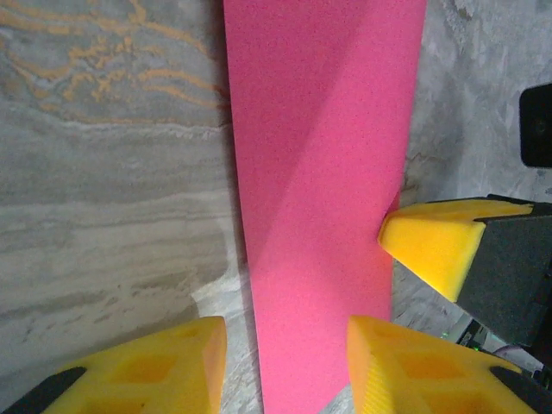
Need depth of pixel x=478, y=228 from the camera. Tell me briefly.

Roughly 0.132 m.

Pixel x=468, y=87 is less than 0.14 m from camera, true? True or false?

false

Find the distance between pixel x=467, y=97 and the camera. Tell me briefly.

Roughly 0.201 m from the viewpoint.

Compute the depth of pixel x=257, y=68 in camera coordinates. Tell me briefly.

It's 0.086 m away.

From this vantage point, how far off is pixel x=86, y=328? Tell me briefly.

Depth: 0.072 m.

